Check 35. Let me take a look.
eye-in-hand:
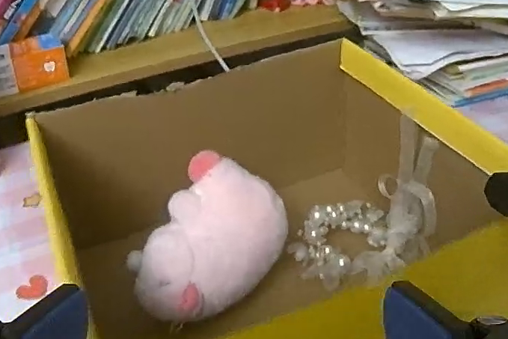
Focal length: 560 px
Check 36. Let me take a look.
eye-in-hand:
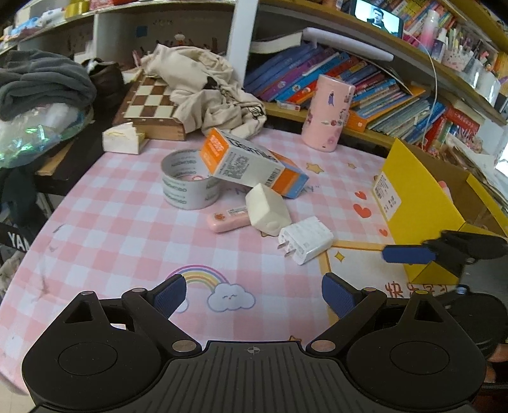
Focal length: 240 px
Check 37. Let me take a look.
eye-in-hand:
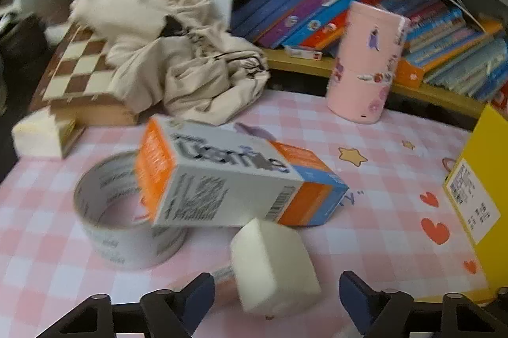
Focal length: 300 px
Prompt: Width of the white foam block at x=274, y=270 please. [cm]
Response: 5 cm or so.

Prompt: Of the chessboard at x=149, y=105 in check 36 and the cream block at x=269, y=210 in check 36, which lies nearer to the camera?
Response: The cream block is nearer.

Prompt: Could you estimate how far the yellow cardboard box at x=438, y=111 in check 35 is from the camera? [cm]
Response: It's 32 cm away.

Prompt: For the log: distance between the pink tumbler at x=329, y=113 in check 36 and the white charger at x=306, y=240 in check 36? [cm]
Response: That's roughly 31 cm.

